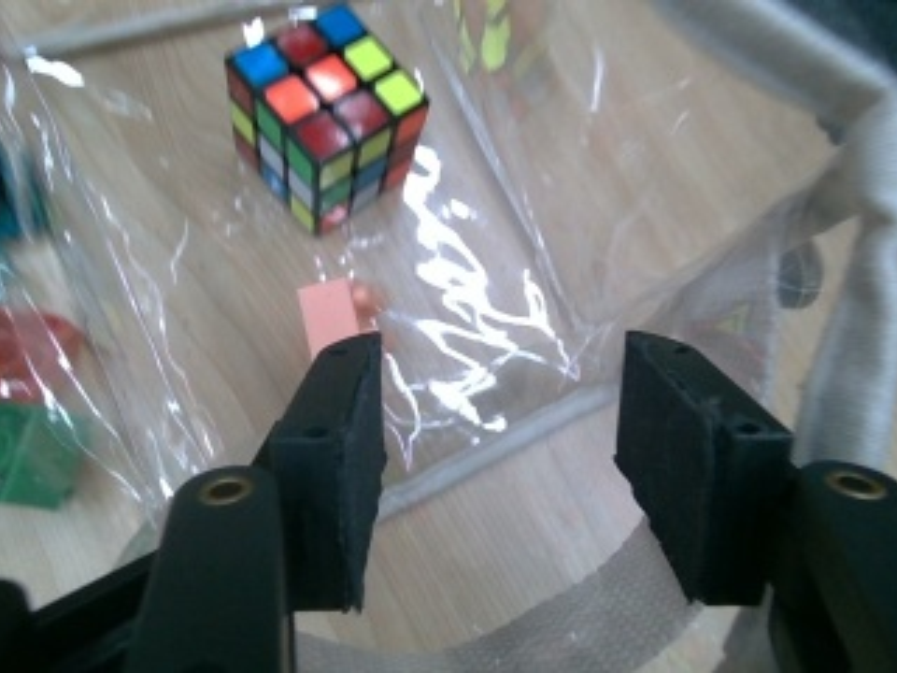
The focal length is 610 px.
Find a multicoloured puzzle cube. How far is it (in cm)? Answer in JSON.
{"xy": [329, 102], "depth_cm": 22.6}
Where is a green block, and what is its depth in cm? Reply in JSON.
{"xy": [9, 447], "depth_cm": 19.6}
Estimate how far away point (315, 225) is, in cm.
26.1
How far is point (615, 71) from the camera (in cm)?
34.0
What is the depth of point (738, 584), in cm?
7.4
